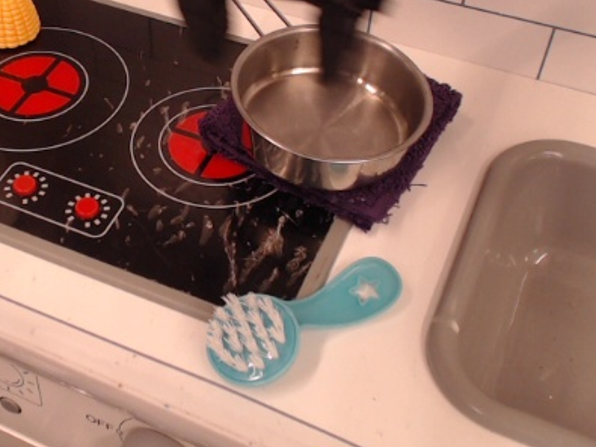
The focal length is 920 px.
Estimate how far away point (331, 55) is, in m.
0.39
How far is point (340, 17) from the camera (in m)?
0.37
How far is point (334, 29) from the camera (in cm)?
37.9
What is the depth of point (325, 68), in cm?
40.0
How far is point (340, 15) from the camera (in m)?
0.37
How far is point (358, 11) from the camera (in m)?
0.38
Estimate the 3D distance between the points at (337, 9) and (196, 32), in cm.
7.1
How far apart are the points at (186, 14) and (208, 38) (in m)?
0.02
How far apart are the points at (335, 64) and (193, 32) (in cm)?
6.6
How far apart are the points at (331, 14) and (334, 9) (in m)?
0.003
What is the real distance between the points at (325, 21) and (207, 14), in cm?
5.7
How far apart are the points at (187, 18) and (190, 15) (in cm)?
0.3
